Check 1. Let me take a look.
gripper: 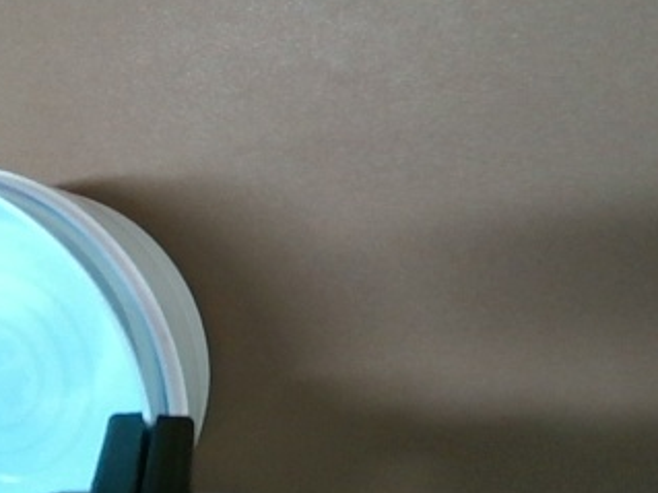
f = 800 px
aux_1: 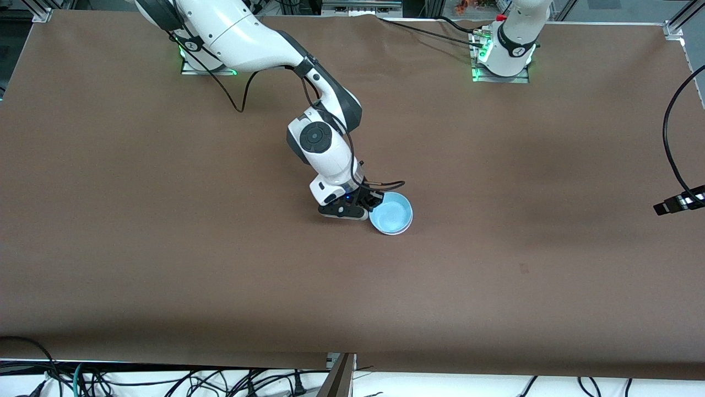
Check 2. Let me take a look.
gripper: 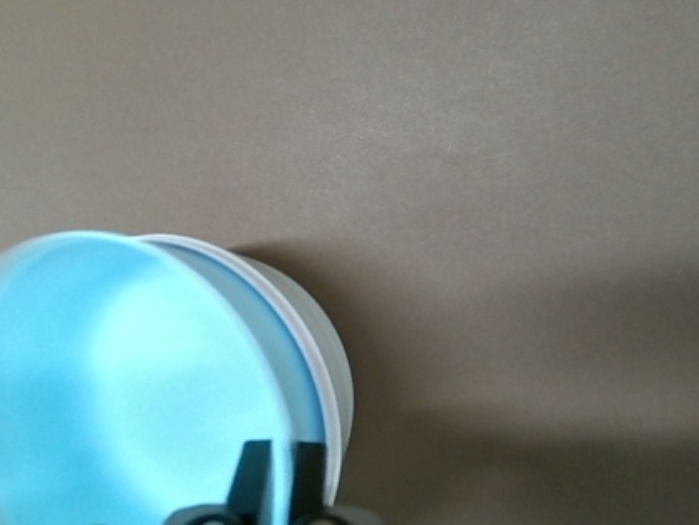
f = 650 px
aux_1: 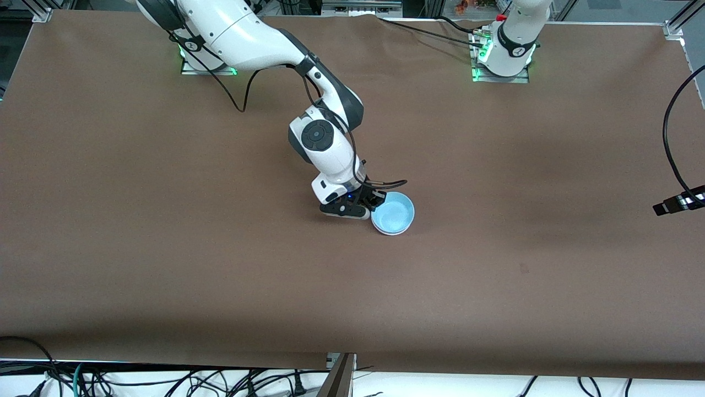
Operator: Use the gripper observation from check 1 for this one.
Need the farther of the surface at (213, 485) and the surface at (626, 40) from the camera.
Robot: The surface at (213, 485) sits farther back.
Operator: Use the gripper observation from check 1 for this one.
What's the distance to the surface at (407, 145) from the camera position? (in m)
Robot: It's roughly 0.213 m from the lens.
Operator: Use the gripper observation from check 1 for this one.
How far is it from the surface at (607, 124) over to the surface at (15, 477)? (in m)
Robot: They're about 0.172 m apart.
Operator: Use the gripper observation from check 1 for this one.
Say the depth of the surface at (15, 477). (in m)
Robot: I'd say 0.200 m.
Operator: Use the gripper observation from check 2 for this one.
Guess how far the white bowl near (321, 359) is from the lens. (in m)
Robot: The depth is 0.185 m.
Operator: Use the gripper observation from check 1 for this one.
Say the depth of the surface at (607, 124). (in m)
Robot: Depth: 0.203 m.
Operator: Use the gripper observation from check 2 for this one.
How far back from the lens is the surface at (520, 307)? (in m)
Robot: 0.214 m or so.
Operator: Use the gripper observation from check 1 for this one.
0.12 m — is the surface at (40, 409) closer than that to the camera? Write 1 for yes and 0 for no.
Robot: 0
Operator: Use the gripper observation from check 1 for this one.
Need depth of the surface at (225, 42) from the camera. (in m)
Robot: I'd estimate 0.218 m.
